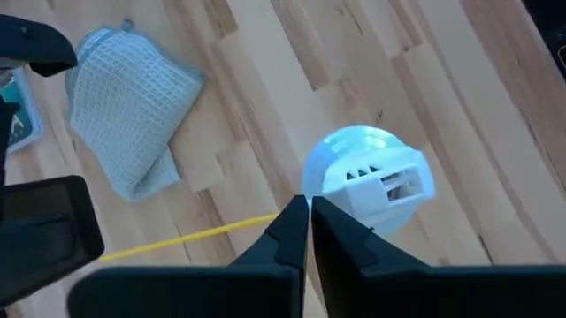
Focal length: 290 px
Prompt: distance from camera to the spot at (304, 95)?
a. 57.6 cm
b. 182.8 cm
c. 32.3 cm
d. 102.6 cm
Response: c

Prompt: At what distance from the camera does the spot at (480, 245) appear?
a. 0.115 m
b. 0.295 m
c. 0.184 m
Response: b

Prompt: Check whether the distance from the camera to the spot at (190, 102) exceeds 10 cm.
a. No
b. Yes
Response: b

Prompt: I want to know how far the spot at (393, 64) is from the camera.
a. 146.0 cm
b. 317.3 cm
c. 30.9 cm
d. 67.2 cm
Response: c

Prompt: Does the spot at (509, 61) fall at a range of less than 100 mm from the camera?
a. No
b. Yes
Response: a

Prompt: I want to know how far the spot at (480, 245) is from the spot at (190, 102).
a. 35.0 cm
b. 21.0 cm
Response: a

